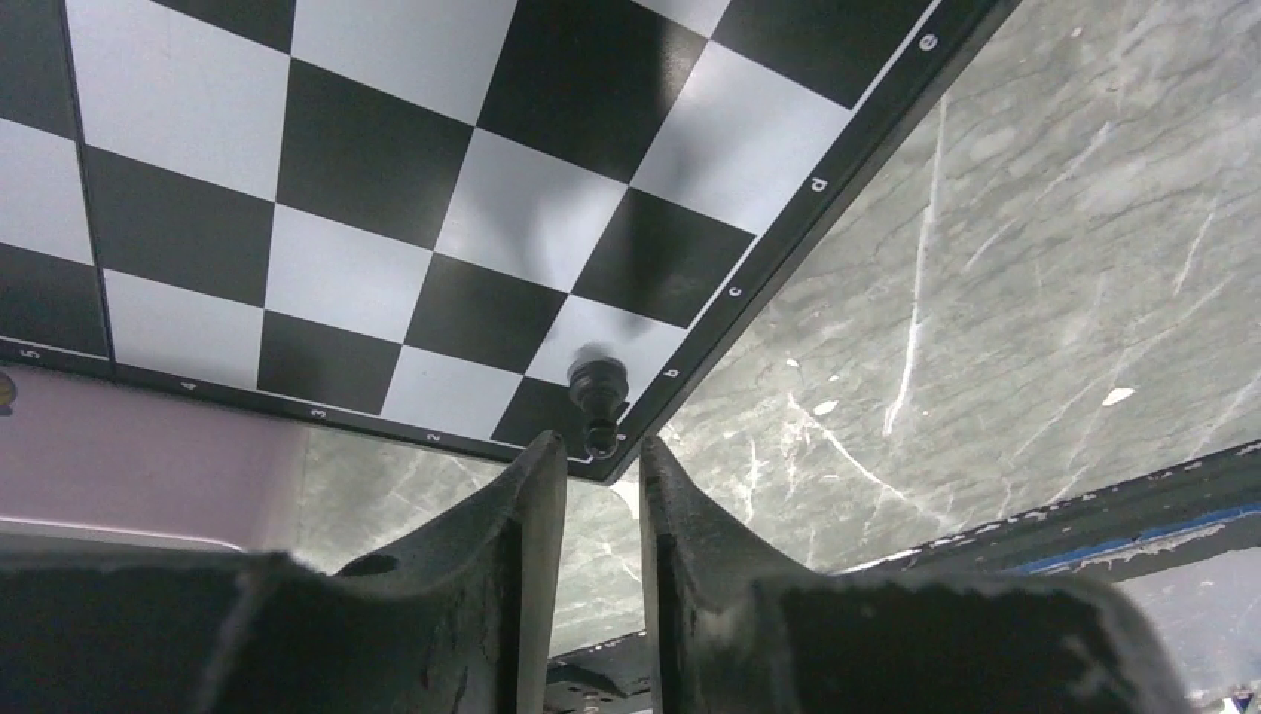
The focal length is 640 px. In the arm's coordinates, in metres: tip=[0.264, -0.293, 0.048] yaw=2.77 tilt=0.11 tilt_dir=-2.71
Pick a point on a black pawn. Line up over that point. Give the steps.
Black pawn: pixel (597, 380)
Going straight down, the gripper lands at: (598, 358)
Offset right in the picture ≈ -0.001 m
Offset up in the picture ≈ -0.006 m
Picture right, in the arm's axes = (cos(yaw), sin(yaw)) = (cos(2.77), sin(2.77)) = (-0.932, 0.363)
Picture up, in the arm's axes = (-sin(yaw), cos(yaw)) = (-0.363, -0.932)
Move = offset right × picture right + offset up × picture up = -0.001 × (-0.932, 0.363) + (-0.006) × (-0.363, -0.932) = (0.003, 0.005) m
Goal = tip + move = (0.264, -0.293) + (0.003, 0.005) = (0.267, -0.288) m
Length of the move = √(0.003² + 0.005²) = 0.006 m
Lined up before moving (within 0.02 m)? 0.006 < 0.02, so yes
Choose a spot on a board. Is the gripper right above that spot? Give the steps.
Board: pixel (356, 211)
Going straight down, the gripper lands at: (598, 358)
Offset right in the picture ≈ -0.048 m
Offset up in the picture ≈ 0.048 m
Picture right, in the arm's axes = (cos(yaw), sin(yaw)) = (cos(2.77), sin(2.77)) = (-0.932, 0.363)
Picture up, in the arm's axes = (-sin(yaw), cos(yaw)) = (-0.363, -0.932)
Move = offset right × picture right + offset up × picture up = -0.048 × (-0.932, 0.363) + 0.048 × (-0.363, -0.932) = (0.027, -0.062) m
Goal = tip + move = (0.264, -0.293) + (0.027, -0.062) = (0.291, -0.355) m
Length of the move = √(0.027² + (-0.062)²) = 0.068 m
Lined up (within 0.02 m)? 0.068 ≥ 0.02, so no
